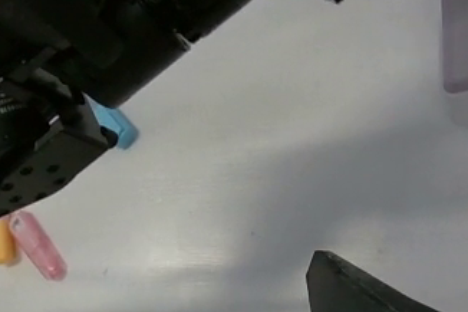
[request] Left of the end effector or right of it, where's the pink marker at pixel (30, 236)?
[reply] left
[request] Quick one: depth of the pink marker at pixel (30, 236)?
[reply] 21.9 inches
